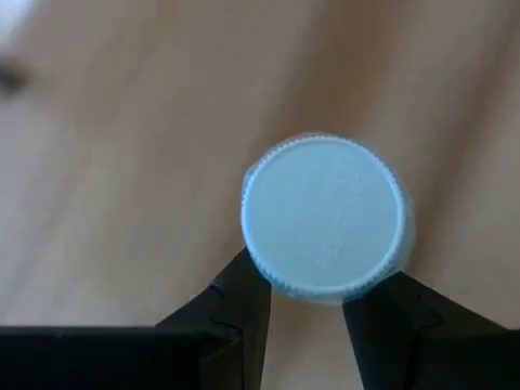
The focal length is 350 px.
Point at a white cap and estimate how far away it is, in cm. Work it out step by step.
Position in the image: (327, 218)
Edges: (285, 143), (363, 290)
Size in the image = √((363 − 285)² + (290 − 143)²) = 166 px
Physical size ≈ 3.1 cm
Distance from the camera = focal length × physical size / size in the image = 350 × 3.1 / 166 = 6.5 cm
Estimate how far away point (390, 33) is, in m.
0.15
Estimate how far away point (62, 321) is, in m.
0.16
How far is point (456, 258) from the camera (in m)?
0.14
